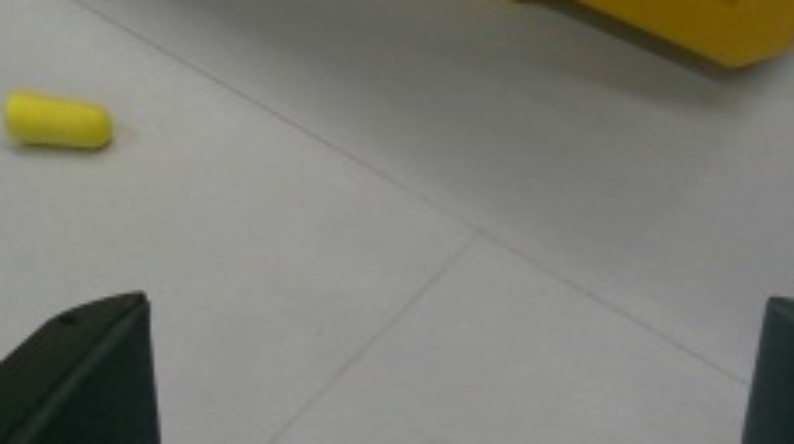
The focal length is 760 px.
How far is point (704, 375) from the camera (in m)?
0.153
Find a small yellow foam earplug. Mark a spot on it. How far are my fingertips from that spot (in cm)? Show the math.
Where the fingertips would meet: at (439, 358), depth ~ 11.2 cm
Small yellow foam earplug: at (50, 120), depth ~ 18.4 cm
Ahead = object depth - fingertip depth = 18.4 - 11.2 = 7.2 cm
Right of the fingertips ~ -8.9 cm
Down from the fingertips ~ -5.3 cm
Distance = sqrt(ahead**2 + right**2 + down**2) = sqrt(7.2**2 + (-8.9)**2 + (-5.3)**2) = 12.6 cm
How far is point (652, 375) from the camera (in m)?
0.153
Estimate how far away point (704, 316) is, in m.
0.162
